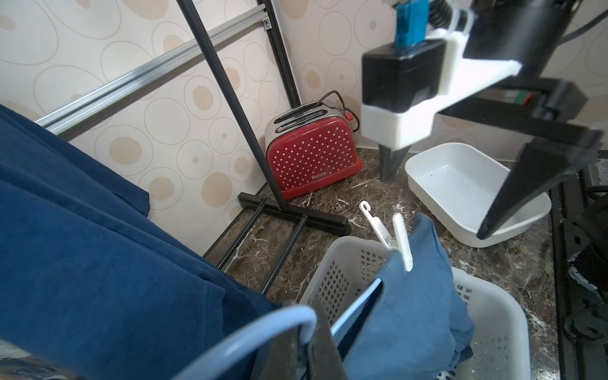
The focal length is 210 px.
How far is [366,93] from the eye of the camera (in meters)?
0.117

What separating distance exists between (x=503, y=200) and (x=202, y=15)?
69.6 cm

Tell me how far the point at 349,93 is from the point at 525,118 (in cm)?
65.0

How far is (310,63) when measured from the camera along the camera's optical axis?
28.51 inches

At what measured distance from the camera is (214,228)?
681mm

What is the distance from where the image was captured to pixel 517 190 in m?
0.130

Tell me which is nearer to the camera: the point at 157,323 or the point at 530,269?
the point at 157,323

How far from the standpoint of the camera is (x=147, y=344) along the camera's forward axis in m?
0.121

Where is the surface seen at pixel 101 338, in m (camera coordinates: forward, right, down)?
(0.107, -0.101, 0.070)

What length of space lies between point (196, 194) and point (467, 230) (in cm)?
65.4

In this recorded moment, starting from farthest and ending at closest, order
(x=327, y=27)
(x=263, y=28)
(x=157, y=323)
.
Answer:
(x=263, y=28), (x=327, y=27), (x=157, y=323)

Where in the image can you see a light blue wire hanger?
(263, 325)

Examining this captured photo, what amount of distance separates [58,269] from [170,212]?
0.531m

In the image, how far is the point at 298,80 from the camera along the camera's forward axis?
795 millimetres

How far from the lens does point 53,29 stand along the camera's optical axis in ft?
1.173

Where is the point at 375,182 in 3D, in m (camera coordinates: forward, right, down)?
(0.616, 0.212, -0.020)

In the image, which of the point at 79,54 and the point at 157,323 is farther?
the point at 79,54

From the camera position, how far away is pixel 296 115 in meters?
0.620
